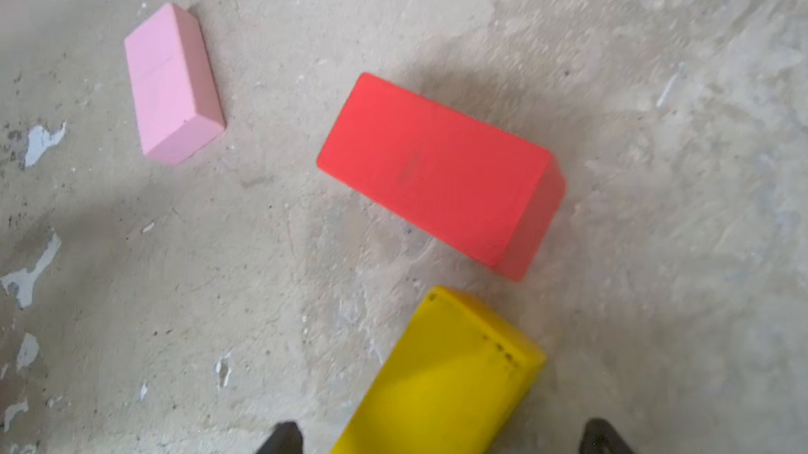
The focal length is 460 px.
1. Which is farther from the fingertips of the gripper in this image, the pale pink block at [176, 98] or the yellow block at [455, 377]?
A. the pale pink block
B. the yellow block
A. the pale pink block
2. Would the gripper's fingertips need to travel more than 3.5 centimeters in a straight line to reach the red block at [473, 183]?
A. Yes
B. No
A. Yes
